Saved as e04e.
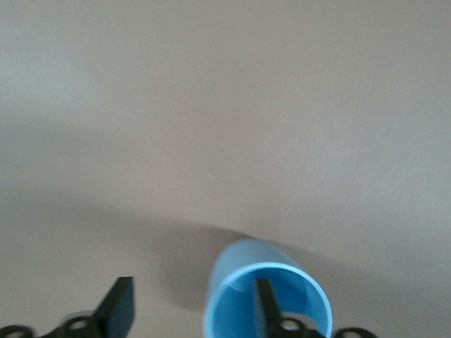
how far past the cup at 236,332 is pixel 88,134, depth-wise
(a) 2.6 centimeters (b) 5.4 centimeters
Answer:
b
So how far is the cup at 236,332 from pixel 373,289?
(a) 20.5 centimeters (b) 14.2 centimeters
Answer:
b
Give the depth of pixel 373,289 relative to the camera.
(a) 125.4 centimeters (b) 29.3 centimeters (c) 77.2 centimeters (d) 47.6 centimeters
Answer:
b
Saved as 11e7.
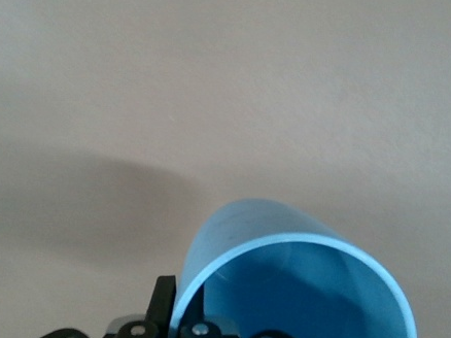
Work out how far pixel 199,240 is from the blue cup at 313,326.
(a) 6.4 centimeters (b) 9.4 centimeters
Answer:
a
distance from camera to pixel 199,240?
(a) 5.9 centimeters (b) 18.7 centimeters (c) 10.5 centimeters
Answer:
b
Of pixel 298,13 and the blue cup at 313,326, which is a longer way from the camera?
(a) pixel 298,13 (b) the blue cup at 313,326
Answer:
a
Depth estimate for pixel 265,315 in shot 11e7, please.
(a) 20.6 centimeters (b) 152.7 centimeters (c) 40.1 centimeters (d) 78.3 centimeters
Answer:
a
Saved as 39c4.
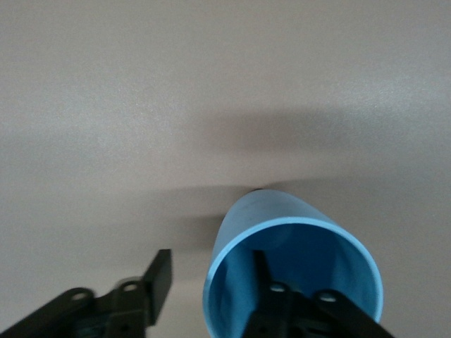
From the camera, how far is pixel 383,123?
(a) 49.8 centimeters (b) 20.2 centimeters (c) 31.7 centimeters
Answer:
b
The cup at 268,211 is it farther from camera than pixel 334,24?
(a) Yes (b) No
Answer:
b
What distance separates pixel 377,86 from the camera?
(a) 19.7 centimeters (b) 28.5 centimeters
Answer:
a
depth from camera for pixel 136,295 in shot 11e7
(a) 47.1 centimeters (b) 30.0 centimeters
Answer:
b
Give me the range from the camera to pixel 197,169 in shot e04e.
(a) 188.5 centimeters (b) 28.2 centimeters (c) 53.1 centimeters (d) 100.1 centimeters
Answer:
b
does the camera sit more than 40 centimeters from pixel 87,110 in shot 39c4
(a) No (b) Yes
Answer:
a
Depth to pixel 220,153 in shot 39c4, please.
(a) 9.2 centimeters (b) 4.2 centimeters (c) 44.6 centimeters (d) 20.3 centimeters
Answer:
d
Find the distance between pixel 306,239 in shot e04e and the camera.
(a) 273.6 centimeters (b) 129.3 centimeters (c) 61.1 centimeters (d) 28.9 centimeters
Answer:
d
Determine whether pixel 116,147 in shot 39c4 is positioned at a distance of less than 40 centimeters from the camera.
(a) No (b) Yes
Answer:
b
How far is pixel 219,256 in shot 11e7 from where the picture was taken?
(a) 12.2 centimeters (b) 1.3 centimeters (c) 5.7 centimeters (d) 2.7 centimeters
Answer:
a
